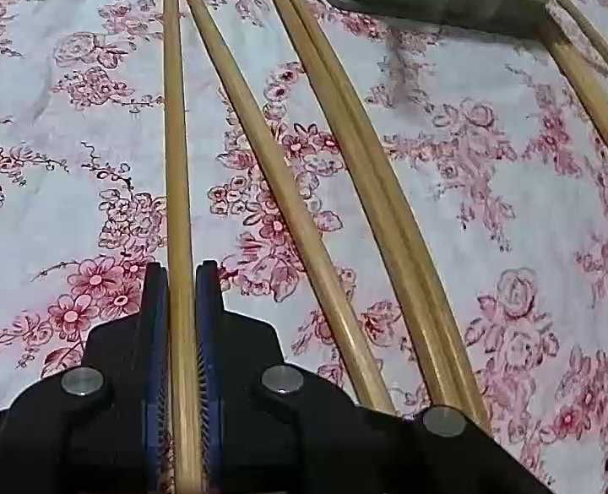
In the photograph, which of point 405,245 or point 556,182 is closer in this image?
point 405,245

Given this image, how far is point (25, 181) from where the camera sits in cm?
13.3

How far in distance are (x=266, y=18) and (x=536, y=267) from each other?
0.472ft

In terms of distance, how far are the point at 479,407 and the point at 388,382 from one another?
2.9cm

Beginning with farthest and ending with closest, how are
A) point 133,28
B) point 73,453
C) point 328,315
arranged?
point 133,28, point 328,315, point 73,453

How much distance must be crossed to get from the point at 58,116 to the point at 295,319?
96 millimetres

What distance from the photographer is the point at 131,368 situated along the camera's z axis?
0.274ft

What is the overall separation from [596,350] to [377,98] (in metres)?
0.126

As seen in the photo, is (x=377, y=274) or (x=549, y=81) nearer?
(x=377, y=274)

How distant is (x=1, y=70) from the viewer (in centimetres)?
14.8

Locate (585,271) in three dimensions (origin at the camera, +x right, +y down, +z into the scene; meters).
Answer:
(0.109, 0.014, 0.179)

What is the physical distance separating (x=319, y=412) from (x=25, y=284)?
8.5cm

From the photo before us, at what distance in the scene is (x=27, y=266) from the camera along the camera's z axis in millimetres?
122

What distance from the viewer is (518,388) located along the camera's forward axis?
0.148 m

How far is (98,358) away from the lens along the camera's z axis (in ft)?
0.280

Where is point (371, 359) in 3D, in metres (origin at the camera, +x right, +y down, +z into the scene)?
(0.019, 0.030, 0.137)

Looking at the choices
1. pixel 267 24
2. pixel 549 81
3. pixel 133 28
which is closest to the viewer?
pixel 133 28

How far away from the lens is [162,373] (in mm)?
89

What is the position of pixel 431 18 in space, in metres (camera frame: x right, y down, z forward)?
(0.067, -0.107, 0.234)

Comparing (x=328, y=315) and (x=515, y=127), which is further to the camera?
(x=515, y=127)

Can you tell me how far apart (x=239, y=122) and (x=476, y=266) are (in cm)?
9.2

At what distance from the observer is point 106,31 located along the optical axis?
0.171 metres

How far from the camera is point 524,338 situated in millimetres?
157
